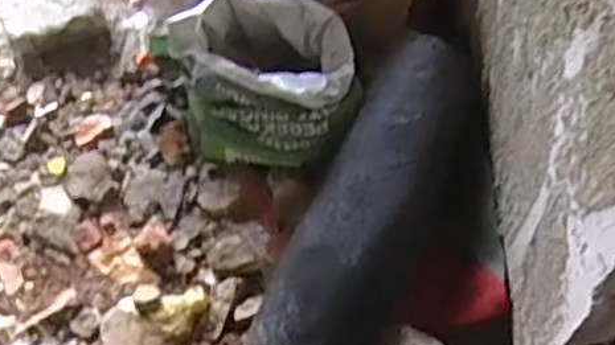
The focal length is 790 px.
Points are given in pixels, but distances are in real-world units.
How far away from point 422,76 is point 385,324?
1.311 ft

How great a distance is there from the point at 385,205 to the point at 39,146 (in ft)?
2.267

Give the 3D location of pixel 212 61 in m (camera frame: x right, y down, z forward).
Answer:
(-0.155, -0.181, 1.272)

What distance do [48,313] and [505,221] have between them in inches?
30.67

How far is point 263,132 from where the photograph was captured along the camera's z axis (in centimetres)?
133.6

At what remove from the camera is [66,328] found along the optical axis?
4.381 feet

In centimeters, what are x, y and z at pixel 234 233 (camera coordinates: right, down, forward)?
(-13.0, 10.9, 140.7)

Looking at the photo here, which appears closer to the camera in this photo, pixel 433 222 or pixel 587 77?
pixel 587 77

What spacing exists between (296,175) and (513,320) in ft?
1.449

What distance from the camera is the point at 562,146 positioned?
941mm

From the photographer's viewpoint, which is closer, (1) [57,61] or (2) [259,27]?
(2) [259,27]

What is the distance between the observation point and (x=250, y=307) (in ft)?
4.492

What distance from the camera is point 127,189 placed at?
57.05 inches

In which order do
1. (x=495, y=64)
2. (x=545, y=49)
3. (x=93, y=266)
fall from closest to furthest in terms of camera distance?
(x=545, y=49) → (x=495, y=64) → (x=93, y=266)

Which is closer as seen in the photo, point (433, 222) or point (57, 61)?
point (433, 222)

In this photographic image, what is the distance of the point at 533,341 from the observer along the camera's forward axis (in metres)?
1.149

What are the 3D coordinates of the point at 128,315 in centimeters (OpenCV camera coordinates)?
(-30.4, 24.4, 133.3)

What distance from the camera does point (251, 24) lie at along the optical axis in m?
1.328

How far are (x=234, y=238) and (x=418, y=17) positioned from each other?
525 millimetres

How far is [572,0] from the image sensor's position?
2.808 feet

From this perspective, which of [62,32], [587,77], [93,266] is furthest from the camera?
[62,32]

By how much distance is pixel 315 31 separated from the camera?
1.314 metres

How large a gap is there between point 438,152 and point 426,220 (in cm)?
11.0
